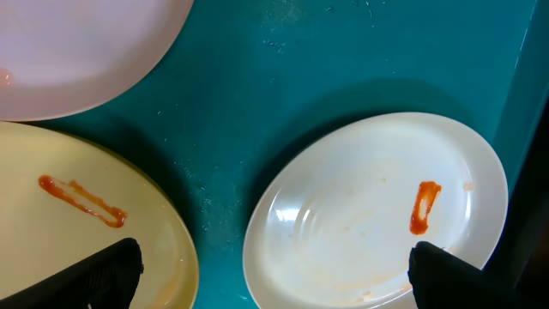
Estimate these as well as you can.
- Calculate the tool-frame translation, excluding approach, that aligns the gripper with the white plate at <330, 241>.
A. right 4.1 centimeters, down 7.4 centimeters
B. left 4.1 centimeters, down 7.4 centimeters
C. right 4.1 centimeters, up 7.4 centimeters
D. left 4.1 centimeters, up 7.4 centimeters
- A. right 4.1 centimeters, down 7.4 centimeters
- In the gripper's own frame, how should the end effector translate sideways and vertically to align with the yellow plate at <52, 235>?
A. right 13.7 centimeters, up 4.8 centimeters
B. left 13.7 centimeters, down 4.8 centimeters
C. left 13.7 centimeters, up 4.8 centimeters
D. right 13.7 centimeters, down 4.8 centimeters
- B. left 13.7 centimeters, down 4.8 centimeters
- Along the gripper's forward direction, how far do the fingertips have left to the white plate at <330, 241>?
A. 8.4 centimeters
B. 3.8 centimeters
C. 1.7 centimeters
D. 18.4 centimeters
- A. 8.4 centimeters
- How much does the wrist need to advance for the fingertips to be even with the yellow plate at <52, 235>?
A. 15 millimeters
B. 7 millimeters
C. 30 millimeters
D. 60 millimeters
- D. 60 millimeters
